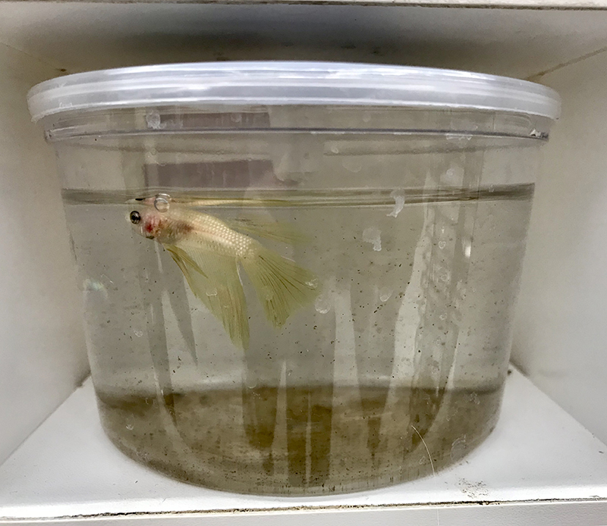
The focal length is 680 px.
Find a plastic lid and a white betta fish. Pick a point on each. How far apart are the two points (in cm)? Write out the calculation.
Plastic lid: pixel (290, 88), depth ≈ 14.3 cm
White betta fish: pixel (222, 261), depth ≈ 15.7 cm
Difference in the image plane ≈ 4.0 cm
Depth difference = 15.7 - 14.3 = 1.4 cm
Distance = sqrt(difference in the image plane^2 + depth difference^2) = sqrt(4.0^2 + 1.4^2) = 4.2 cm
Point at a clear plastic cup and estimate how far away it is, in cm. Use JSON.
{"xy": [298, 263], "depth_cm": 15.8}
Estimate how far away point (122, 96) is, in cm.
14.7
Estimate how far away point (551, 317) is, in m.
0.220
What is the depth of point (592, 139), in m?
0.197
